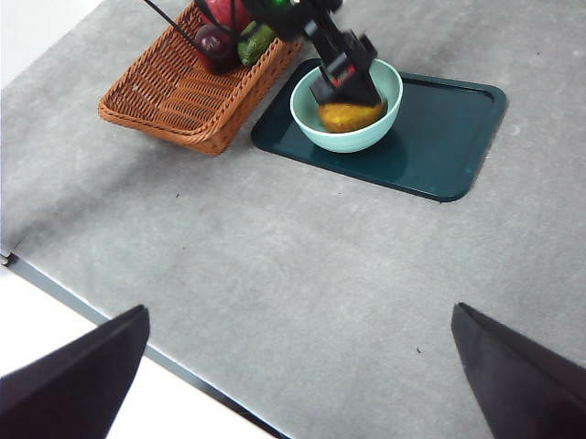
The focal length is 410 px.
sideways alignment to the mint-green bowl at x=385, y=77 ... right by 92mm
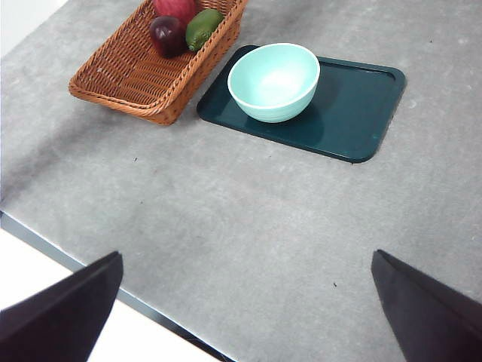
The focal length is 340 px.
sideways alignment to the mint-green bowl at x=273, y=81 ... right by 39mm
